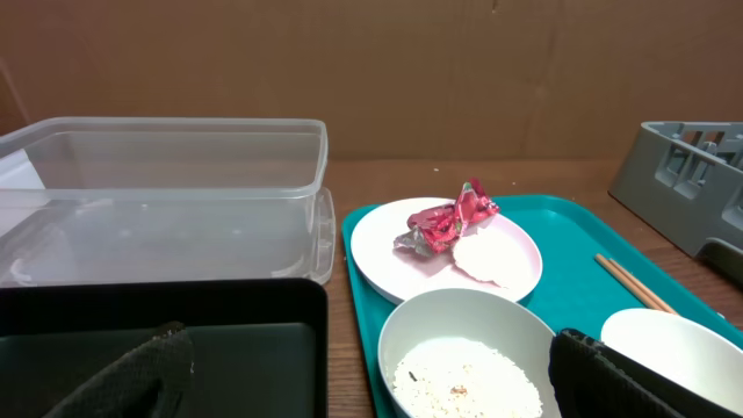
Prompt: The bowl @ column 468, row 314, relative to the gripper: left side or right side?
Response: right

Prompt: In the direction the gripper is pointing, how far off is the bowl @ column 468, row 314?
Response: approximately 15.3cm

